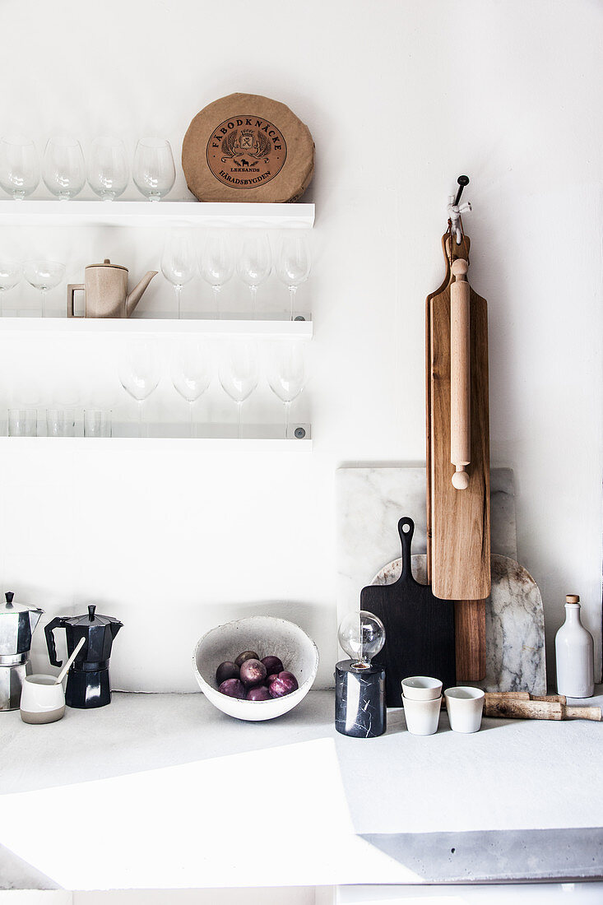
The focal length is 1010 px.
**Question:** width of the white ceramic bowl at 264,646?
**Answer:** Around 0.24 m.

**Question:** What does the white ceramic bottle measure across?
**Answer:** Around 0.07 m.

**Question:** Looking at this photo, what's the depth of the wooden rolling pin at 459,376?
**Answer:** Around 1.93 m.

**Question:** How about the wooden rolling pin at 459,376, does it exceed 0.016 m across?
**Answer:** Yes.

